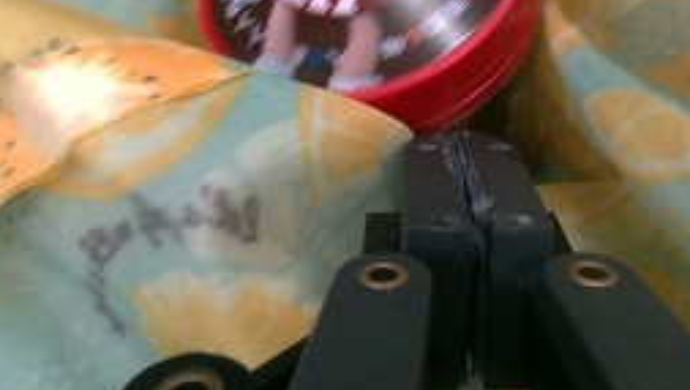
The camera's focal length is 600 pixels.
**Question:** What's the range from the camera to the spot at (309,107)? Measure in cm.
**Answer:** Approximately 8.5 cm.

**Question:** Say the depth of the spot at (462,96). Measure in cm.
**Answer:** Approximately 9.7 cm.

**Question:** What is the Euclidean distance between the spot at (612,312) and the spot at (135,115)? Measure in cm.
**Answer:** Approximately 6.7 cm.

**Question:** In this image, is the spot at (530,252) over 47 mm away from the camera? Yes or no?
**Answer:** Yes.

